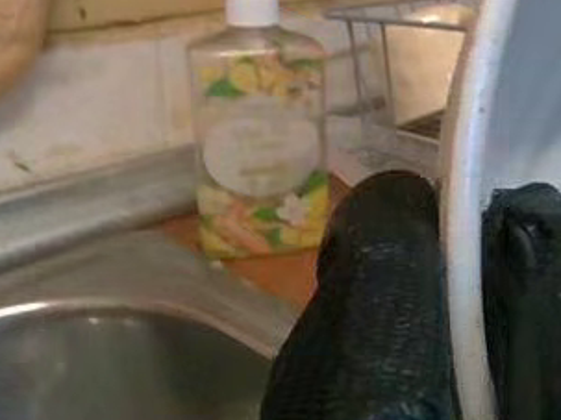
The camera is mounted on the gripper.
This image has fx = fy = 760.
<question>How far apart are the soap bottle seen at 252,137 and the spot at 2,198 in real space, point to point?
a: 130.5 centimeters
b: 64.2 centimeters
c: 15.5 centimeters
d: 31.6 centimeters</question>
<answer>c</answer>
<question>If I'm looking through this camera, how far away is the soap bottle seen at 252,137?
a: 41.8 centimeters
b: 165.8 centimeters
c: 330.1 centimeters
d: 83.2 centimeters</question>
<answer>a</answer>
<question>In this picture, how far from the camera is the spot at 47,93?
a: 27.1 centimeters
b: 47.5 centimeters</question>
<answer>b</answer>
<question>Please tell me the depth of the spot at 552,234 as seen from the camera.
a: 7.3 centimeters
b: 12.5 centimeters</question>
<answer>a</answer>
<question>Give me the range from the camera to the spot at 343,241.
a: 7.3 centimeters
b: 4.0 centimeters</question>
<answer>a</answer>
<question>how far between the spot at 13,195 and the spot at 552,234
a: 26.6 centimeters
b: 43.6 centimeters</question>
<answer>b</answer>
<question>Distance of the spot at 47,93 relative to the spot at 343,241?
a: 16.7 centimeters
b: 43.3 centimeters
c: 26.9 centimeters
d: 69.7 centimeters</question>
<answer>b</answer>
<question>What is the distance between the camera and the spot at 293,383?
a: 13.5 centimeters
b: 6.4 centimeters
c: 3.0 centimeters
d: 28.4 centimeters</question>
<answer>b</answer>
